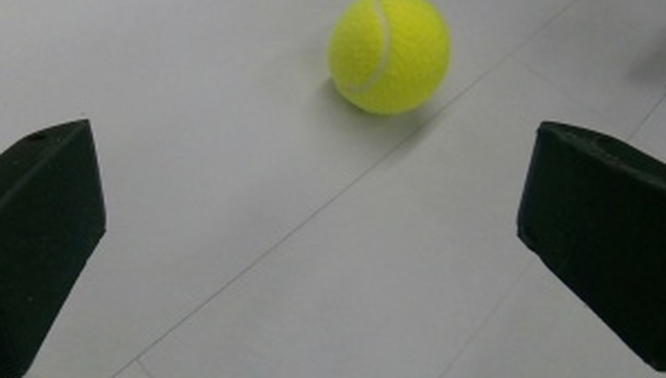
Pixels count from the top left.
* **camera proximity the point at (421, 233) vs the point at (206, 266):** the point at (206, 266)
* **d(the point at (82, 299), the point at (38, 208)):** 14cm
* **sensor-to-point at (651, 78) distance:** 37cm
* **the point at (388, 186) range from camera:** 26cm
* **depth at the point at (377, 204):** 26cm
